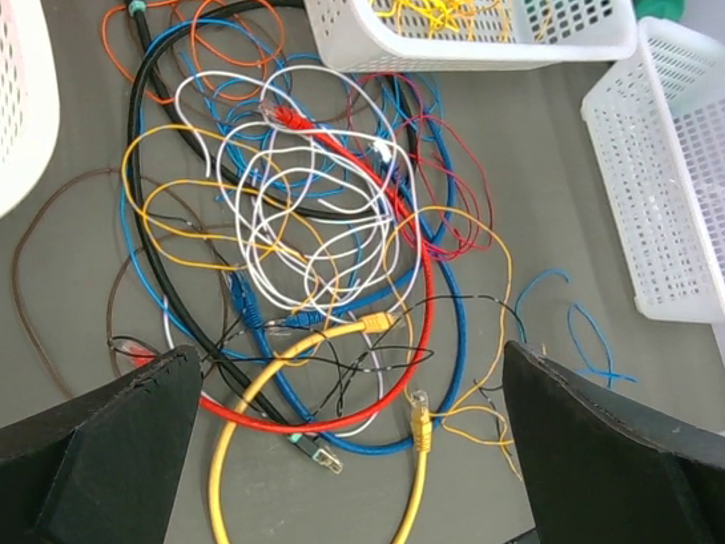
How far away from the viewer does the point at (222,539) sit? Answer in a sentence.
Answer: The point at (222,539) is at a depth of 294 mm.
How far away from the viewer does the point at (361,71) sit? Answer in a sentence.
Answer: The point at (361,71) is at a depth of 434 mm.
How far away from the viewer does the point at (212,307) sit? Answer in a sentence.
Answer: The point at (212,307) is at a depth of 331 mm.
How far away from the viewer does the point at (192,217) sit? Answer in a sentence.
Answer: The point at (192,217) is at a depth of 340 mm.
How far away from the viewer does the point at (92,365) sit? Answer in a sentence.
Answer: The point at (92,365) is at a depth of 286 mm.
How far away from the viewer does the point at (25,36) sit? Answer in a sentence.
Answer: The point at (25,36) is at a depth of 231 mm.
Camera distance of the point at (381,253)? Answer in a sentence.
Answer: The point at (381,253) is at a depth of 408 mm.
